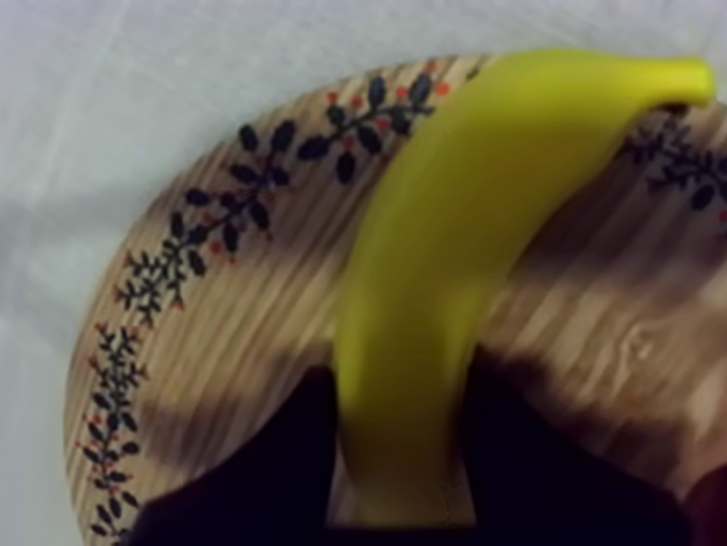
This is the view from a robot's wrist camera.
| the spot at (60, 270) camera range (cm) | 19.8 |
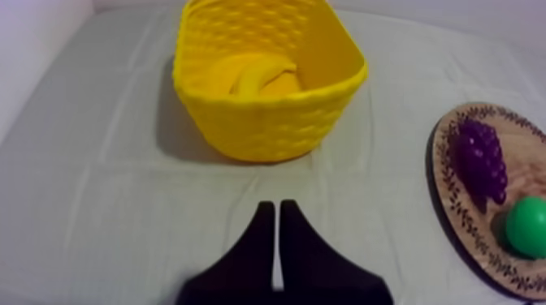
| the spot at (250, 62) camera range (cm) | 46.4 |
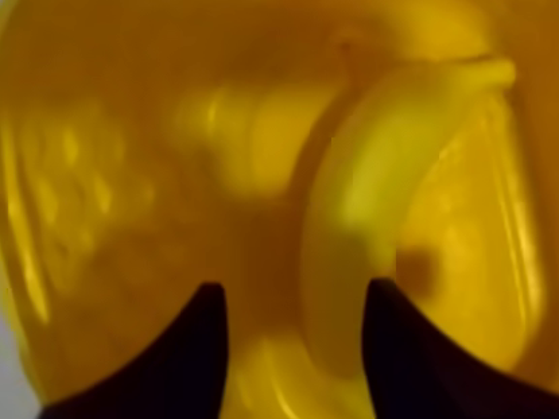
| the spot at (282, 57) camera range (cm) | 20.0 |
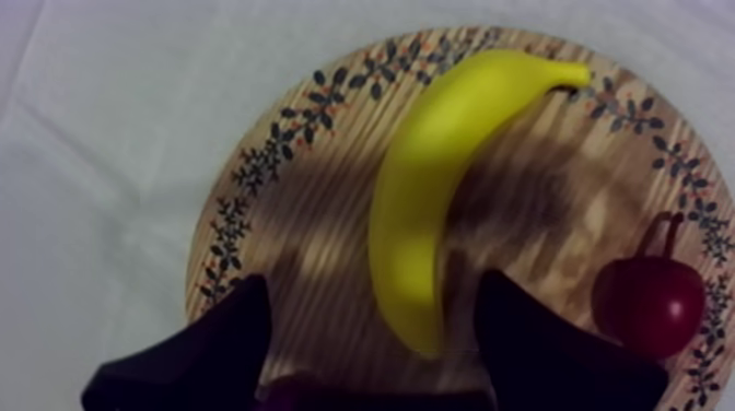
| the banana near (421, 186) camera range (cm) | 17.9 |
